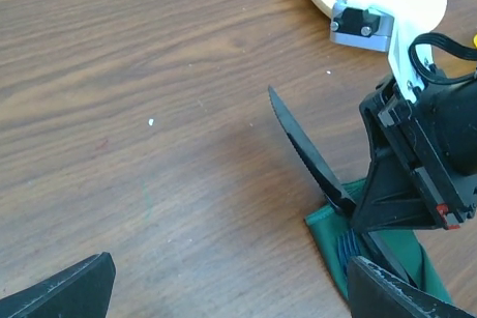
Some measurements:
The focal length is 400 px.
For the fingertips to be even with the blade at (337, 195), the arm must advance 144 millimeters.
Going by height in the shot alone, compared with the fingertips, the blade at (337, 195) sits higher.
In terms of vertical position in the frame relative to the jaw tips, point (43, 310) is further down.
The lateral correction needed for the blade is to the right.
